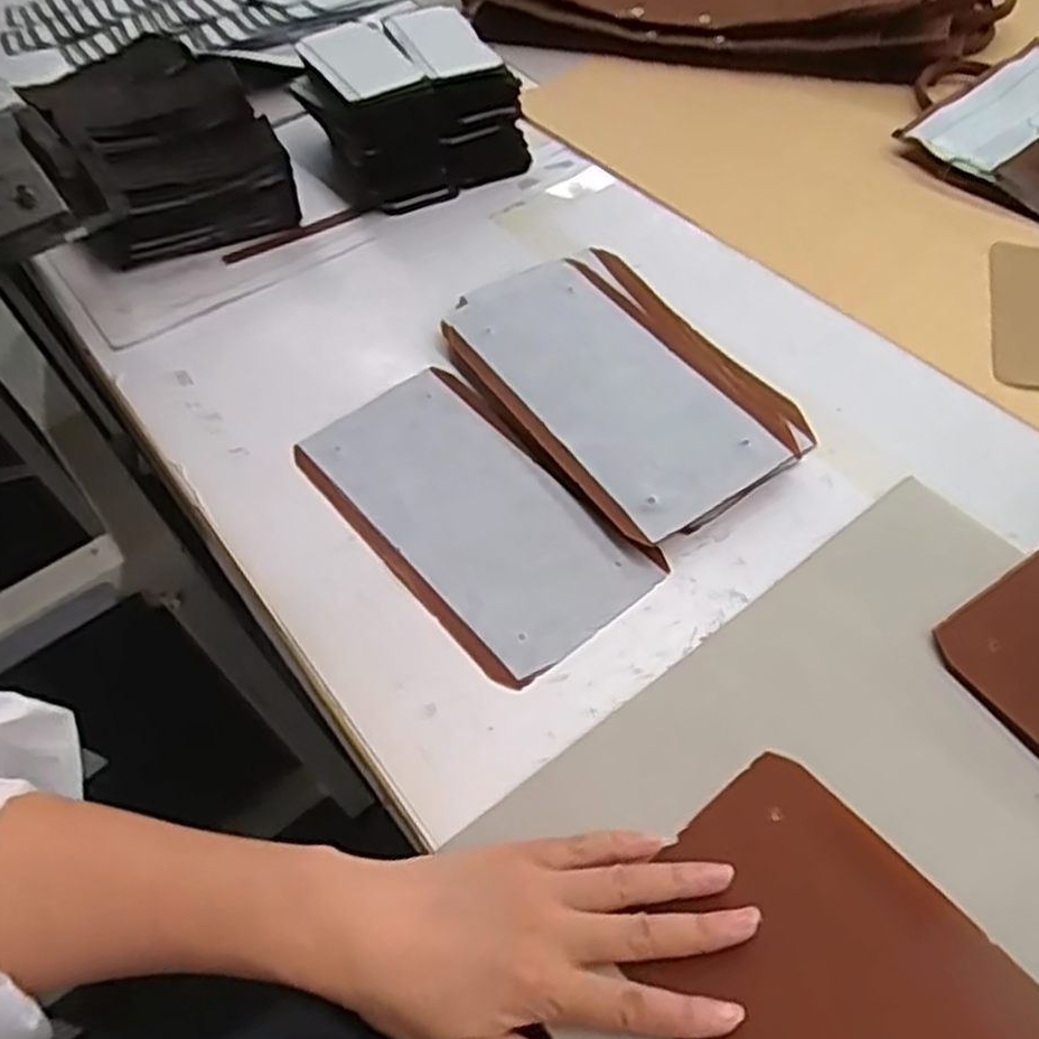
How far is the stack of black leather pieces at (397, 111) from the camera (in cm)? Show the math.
Edge pixels: (325, 135), (514, 73)
Actual span ≈ 18.4 cm
Apparent span = sqrt((514 - 325)^2 + (135 - 73)^2) = 199 px
Focal length ≈ 860 px
Distance from the camera = focal length * actual span / apparent span = 860 * 18.4 / 199 = 79.5 cm
